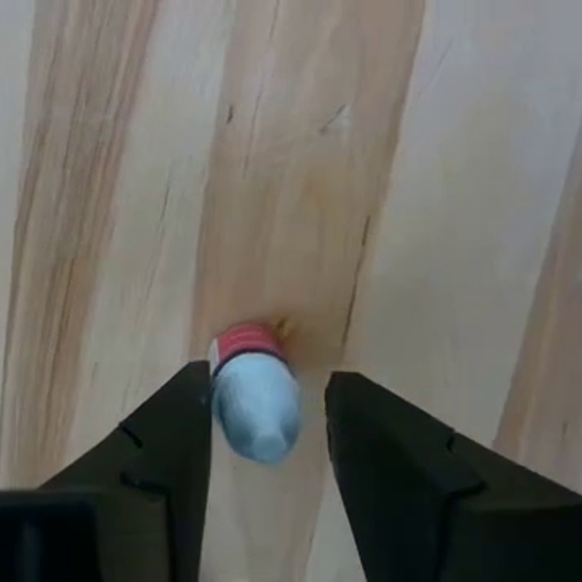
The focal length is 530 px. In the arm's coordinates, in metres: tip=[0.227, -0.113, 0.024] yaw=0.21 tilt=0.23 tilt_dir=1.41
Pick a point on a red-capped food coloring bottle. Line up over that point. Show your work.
Red-capped food coloring bottle: at (253, 380)
Spot straight below the gripper: (275, 387)
Offset right in the image ≈ -0.005 m
Offset up in the image ≈ 0.004 m
Image right, in the arm's axes = (cos(yaw), sin(yaw)) = (cos(0.21), sin(0.21)) = (0.978, 0.208)
Image up, in the arm's axes = (-sin(yaw), cos(yaw)) = (-0.208, 0.978)
Move = offset right · image right + offset up · image up = -0.005 · (0.978, 0.208) + 0.004 · (-0.208, 0.978) = (-0.006, 0.003) m
Goal = tip + move = (0.227, -0.113) + (-0.006, 0.003) = (0.221, -0.110) m
Distance to move = √((-0.006)² + 0.003²) = 0.007 m
Lined up before the move (within 0.02 m)? 0.007 < 0.02, so yes
